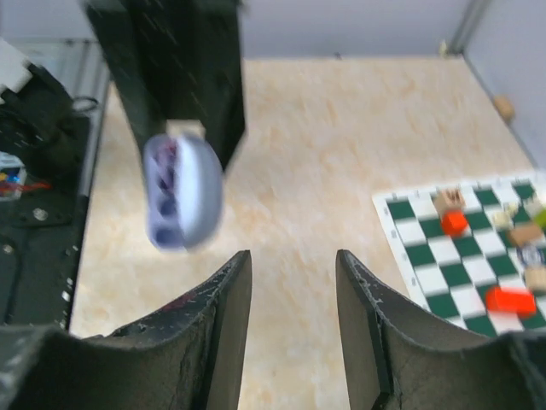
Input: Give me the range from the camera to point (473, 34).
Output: 767 millimetres.
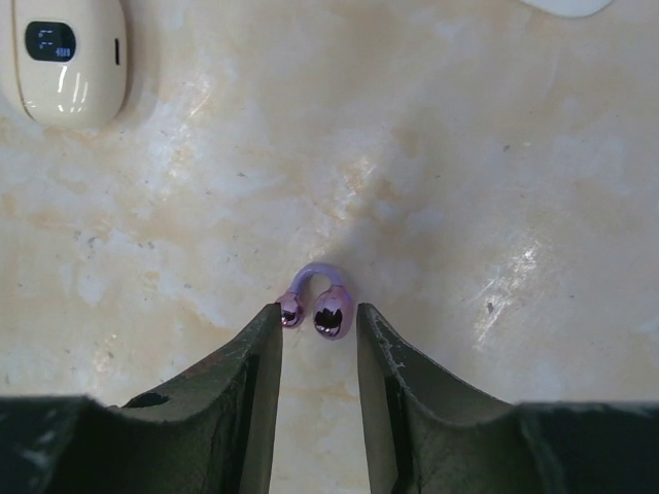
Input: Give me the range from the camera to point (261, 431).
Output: 96 millimetres.
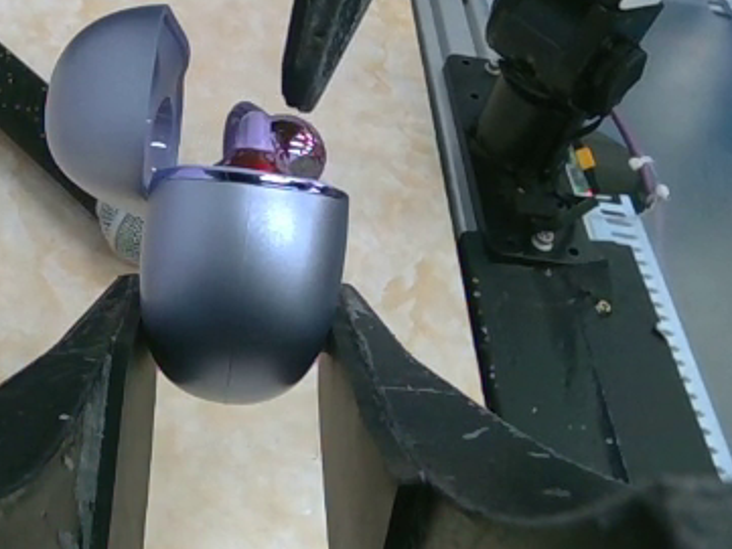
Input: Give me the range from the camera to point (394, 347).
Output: 113 millimetres.
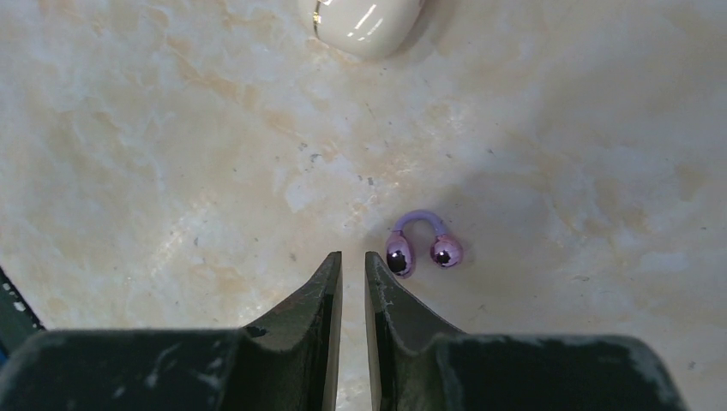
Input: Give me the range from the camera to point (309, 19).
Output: 131 millimetres.
